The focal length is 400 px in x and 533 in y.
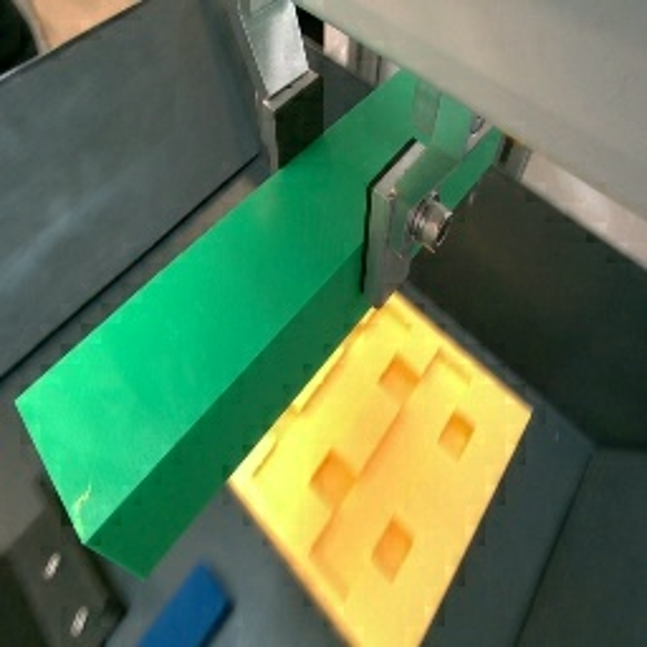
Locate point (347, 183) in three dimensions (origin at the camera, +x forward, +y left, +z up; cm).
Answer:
(14.6, -1.2, 3.9)

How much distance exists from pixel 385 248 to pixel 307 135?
5.2 centimetres

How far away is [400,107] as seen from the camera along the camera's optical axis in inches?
6.53

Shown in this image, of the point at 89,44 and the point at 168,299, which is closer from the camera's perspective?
the point at 168,299

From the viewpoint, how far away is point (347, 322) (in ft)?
0.502

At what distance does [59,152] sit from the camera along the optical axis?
0.484 m

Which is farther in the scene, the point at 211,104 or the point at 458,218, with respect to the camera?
the point at 211,104

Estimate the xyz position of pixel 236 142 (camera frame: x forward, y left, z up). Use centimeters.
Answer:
(59.7, 12.1, 20.6)

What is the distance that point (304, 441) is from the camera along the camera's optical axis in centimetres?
38.0

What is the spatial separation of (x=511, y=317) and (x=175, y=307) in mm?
398

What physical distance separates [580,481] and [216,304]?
437 mm

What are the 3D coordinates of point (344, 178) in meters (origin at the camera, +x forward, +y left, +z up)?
(0.147, -0.011, 0.041)

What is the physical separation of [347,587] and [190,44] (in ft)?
1.828

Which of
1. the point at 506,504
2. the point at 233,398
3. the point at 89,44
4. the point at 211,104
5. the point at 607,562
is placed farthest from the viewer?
the point at 211,104

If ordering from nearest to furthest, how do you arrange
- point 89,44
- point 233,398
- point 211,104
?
point 233,398 → point 89,44 → point 211,104

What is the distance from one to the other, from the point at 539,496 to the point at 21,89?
0.677 m

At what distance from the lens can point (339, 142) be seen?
0.156 meters

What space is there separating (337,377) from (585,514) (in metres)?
0.257

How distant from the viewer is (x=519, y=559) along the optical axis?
14.80 inches

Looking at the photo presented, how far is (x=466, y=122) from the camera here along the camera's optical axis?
11.2 centimetres

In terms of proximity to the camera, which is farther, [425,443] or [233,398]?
[425,443]

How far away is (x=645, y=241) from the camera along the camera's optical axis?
38.8 centimetres

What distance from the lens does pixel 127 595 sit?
0.365 metres
